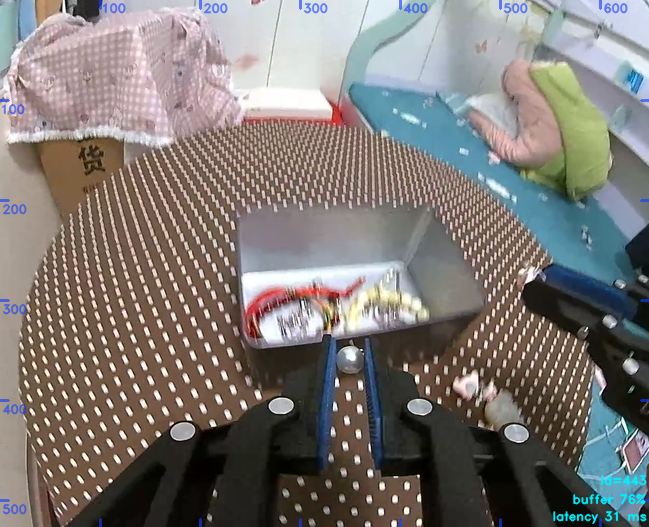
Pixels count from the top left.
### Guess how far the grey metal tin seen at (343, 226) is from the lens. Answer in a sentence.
The camera depth at the grey metal tin seen at (343, 226) is 22.9 centimeters.

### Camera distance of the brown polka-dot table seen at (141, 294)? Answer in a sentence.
From the viewpoint of this photo, the brown polka-dot table seen at (141, 294) is 22.2 centimeters away.

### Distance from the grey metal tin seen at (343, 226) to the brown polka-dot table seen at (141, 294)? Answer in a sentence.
A straight line from the brown polka-dot table seen at (141, 294) to the grey metal tin seen at (343, 226) would be 16.7 centimeters long.

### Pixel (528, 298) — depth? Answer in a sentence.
By my estimate, pixel (528, 298) is 13.5 centimeters from the camera.

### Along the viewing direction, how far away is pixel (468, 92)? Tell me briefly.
The camera depth at pixel (468, 92) is 153.4 centimeters.

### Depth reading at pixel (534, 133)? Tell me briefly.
The camera sees pixel (534, 133) at a depth of 100.1 centimeters.

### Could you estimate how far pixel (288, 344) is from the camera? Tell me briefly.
Pixel (288, 344) sits 14.4 centimeters from the camera.

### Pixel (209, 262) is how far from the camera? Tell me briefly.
Along the camera's viewing axis, pixel (209, 262) is 25.4 centimeters out.

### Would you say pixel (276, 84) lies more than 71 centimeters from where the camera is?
Yep

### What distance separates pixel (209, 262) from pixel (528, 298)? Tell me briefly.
Going straight from pixel (209, 262) to pixel (528, 298) covers 23.2 centimeters.

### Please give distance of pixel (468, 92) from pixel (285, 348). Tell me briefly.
Between pixel (468, 92) and pixel (285, 348), the distance is 193.8 centimeters.

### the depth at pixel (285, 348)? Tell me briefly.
The depth of pixel (285, 348) is 14.6 centimeters.

